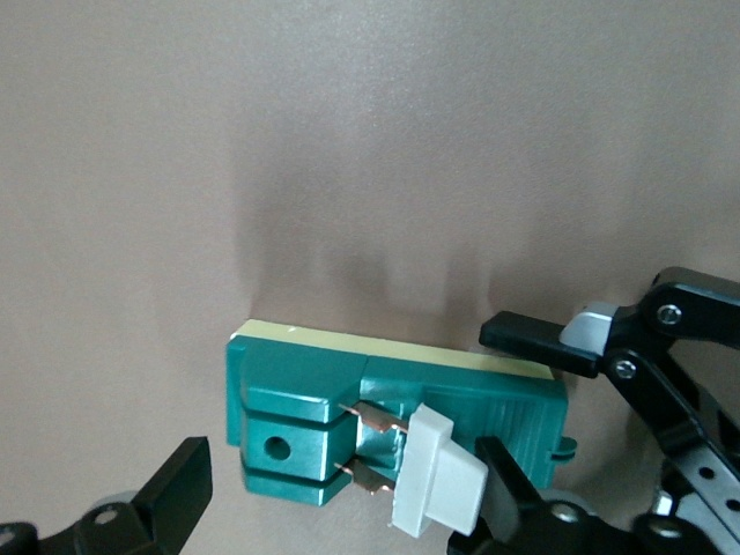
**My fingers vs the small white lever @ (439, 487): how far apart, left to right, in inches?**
Probably 1.2 inches to the right.

